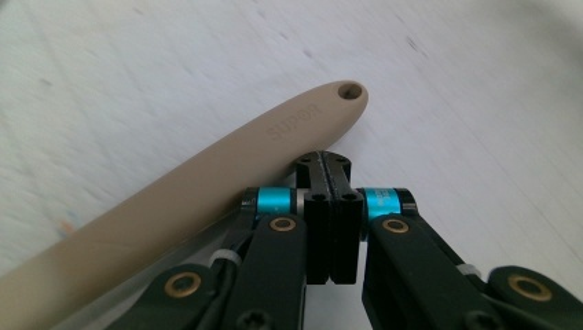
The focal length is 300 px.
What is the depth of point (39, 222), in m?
0.082
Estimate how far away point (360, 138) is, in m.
0.134
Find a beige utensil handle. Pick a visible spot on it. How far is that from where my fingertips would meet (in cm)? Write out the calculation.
Where the fingertips would meet: at (317, 184), depth ~ 11.4 cm
Beige utensil handle: at (161, 216), depth ~ 7.5 cm
Forward = object depth - fingertip depth = 7.5 - 11.4 = -3.9 cm
Right of the fingertips ~ -4.2 cm
Down from the fingertips ~ 0.6 cm
Total distance = sqrt(forward**2 + right**2 + down**2) = sqrt((-3.9)**2 + (-4.2)**2 + 0.6**2) = 5.8 cm
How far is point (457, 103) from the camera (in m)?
0.169
